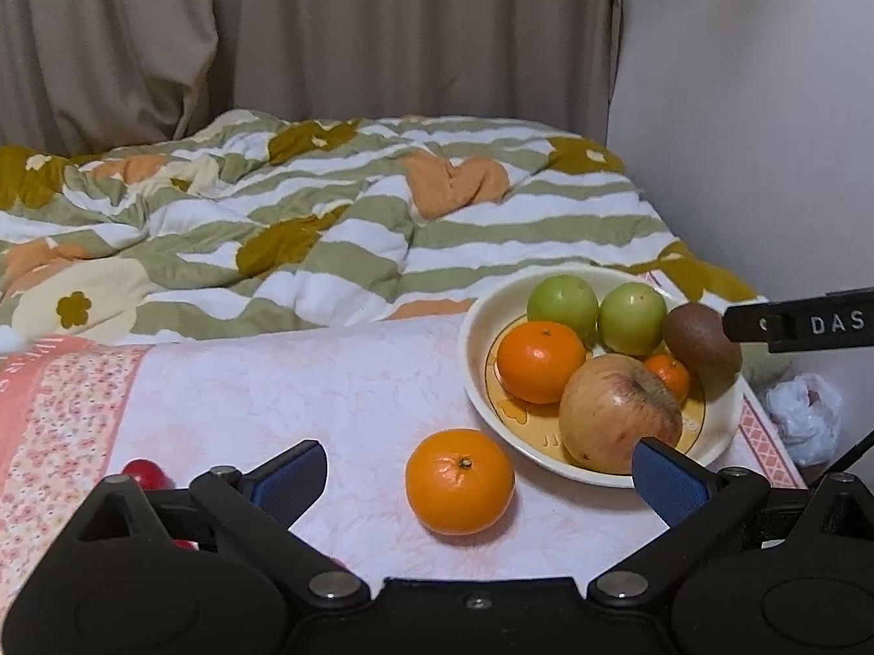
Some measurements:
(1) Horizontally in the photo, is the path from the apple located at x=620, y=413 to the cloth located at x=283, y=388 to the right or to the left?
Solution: left
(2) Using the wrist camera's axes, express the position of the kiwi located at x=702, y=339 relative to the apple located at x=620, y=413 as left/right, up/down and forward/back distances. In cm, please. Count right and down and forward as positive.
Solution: (7.7, -3.8, 6.2)
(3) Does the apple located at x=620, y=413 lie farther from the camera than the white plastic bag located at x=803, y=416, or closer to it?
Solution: closer
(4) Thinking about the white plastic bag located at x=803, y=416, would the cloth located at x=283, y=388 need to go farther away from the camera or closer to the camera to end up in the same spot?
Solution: farther
